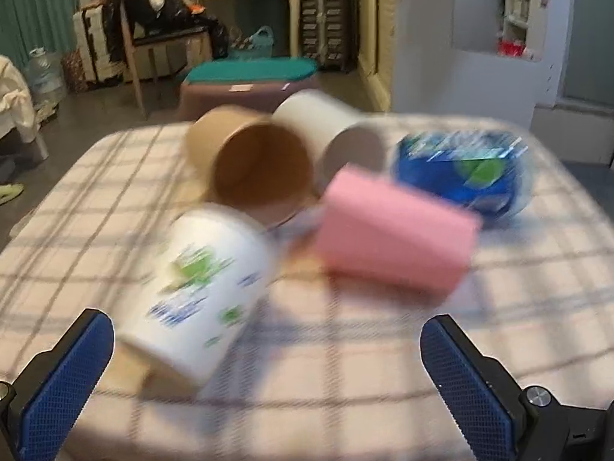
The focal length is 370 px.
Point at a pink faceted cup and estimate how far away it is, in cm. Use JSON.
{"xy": [395, 231], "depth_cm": 20.6}
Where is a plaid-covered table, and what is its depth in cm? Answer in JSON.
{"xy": [389, 345], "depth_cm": 19.8}
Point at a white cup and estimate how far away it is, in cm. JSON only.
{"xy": [335, 134], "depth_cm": 27.8}
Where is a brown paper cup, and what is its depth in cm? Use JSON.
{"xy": [257, 158], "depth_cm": 33.6}
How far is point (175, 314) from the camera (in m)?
0.165
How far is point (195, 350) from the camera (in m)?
0.163
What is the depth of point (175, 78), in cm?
250.6
